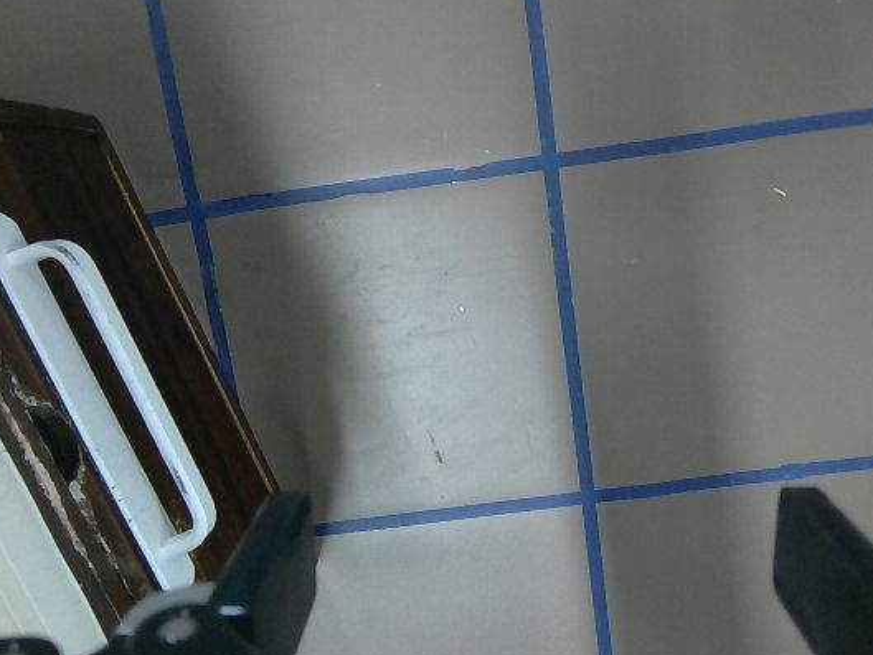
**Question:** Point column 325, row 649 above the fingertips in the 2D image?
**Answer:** No.

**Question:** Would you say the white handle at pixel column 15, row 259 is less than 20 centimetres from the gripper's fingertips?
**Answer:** No.

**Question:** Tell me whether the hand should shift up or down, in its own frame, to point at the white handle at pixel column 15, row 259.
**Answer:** Up.

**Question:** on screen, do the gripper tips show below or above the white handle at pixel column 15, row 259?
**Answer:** Below.

